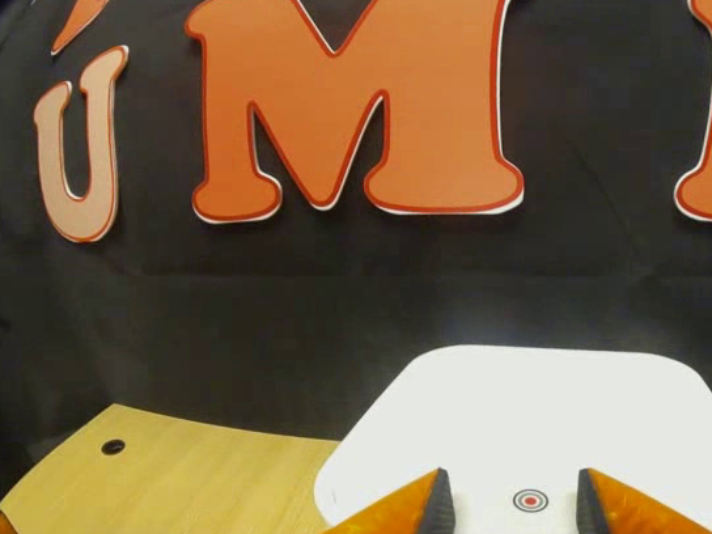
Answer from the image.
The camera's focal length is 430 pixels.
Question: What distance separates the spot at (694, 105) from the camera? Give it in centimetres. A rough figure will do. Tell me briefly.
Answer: Approximately 26 cm.

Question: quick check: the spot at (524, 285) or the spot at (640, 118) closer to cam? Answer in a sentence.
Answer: The spot at (640, 118) is closer.

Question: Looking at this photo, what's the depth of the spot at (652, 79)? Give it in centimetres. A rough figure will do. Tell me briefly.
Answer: Close to 27 cm.

